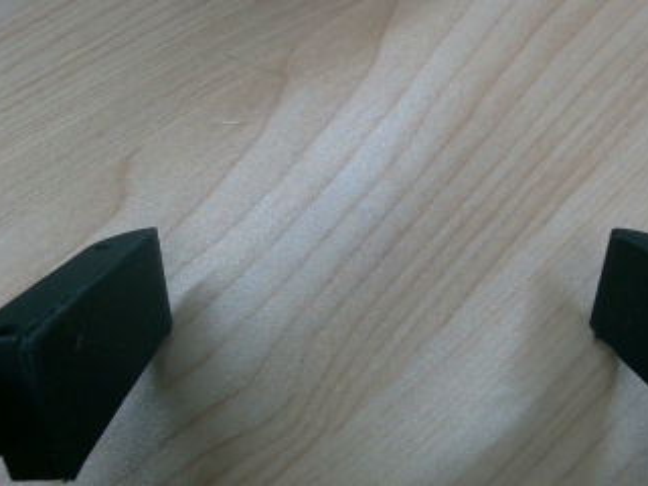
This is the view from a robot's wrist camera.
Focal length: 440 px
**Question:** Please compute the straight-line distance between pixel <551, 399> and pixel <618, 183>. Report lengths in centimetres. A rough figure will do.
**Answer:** 4 cm

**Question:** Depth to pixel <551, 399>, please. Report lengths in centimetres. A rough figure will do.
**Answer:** 6 cm

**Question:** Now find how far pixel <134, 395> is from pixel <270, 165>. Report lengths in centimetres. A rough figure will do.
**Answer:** 4 cm

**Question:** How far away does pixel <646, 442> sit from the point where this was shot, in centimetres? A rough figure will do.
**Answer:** 6 cm

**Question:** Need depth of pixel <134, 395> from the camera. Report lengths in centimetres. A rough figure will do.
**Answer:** 7 cm

